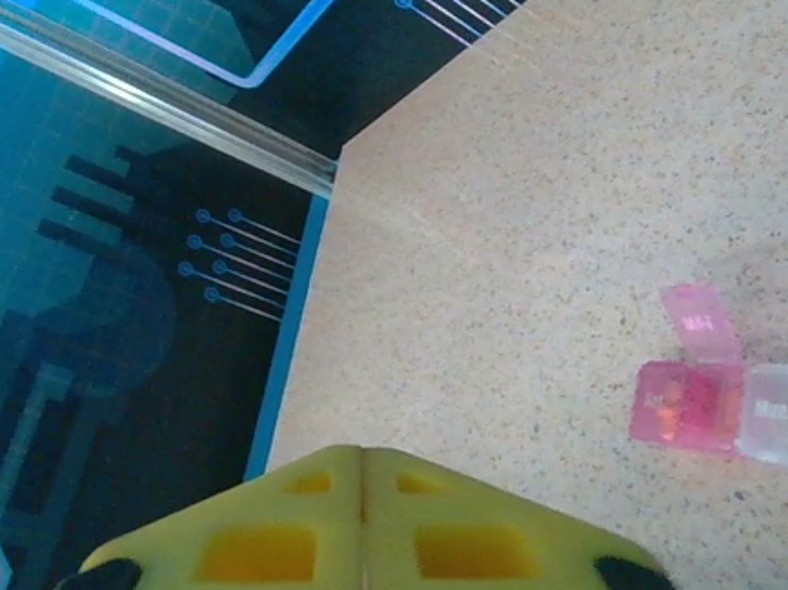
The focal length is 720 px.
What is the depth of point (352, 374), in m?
0.667
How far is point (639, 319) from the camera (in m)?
0.402
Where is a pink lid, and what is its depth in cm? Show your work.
Position in the image: (697, 312)
Endpoints: (685, 285), (718, 361)
Apparent span = sqrt((718 - 685)**2 + (361 - 285)**2) = 83 px
Actual span ~ 3.8 cm
Distance = focal length * actual span / apparent span = 720 * 3.8 / 83 = 33.0 cm
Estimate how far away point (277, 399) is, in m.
0.814
